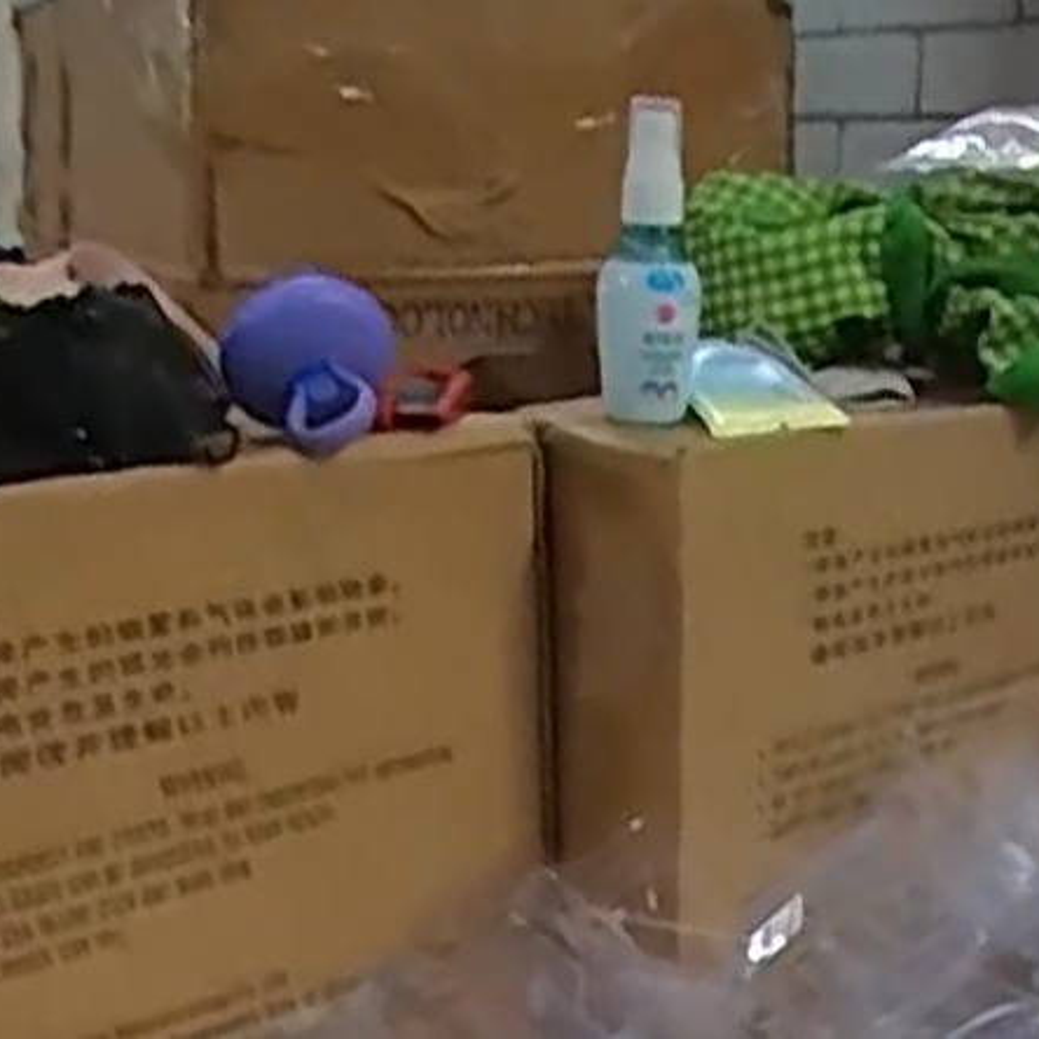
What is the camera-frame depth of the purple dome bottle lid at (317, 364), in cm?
60.4
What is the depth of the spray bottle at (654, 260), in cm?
65.1
